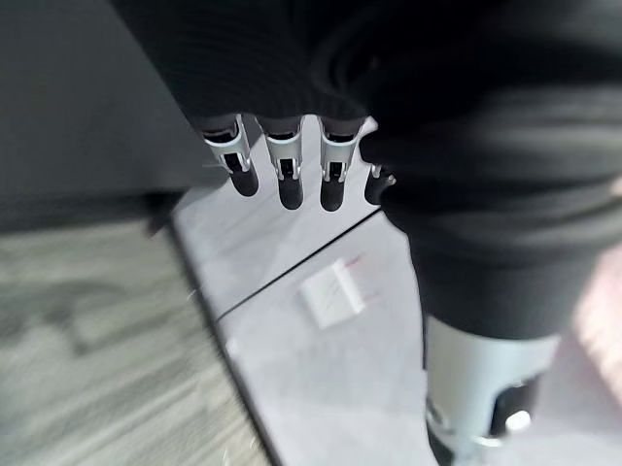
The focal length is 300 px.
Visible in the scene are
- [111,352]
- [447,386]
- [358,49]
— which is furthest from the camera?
[111,352]

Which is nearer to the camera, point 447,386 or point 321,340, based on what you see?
point 447,386

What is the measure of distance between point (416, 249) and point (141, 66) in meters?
0.288

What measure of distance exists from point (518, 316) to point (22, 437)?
2.267 feet

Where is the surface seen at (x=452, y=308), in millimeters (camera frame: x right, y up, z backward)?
(34, -14, -76)

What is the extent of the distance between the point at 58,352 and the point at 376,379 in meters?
0.551

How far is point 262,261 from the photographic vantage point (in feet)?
1.760

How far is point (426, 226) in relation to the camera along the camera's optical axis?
2.59 inches

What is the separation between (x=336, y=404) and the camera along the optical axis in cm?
48.5

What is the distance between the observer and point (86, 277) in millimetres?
623

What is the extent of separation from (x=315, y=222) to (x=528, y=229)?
0.402 m

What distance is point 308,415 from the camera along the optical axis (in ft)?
1.727

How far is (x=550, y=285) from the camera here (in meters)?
0.062

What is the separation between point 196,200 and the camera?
54.5 centimetres

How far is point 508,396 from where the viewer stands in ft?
0.266

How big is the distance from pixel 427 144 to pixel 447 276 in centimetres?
3.2

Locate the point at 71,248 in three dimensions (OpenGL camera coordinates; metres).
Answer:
(-0.502, 0.006, -0.626)

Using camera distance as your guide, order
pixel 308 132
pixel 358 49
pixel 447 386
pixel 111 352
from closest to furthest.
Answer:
pixel 358 49
pixel 447 386
pixel 308 132
pixel 111 352

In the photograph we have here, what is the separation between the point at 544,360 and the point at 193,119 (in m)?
0.119

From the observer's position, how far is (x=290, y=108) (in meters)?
0.077

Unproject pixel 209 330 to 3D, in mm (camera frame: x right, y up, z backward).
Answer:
(-235, -173, -666)

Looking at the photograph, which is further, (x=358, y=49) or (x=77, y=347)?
(x=77, y=347)

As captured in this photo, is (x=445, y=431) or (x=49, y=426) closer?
(x=445, y=431)
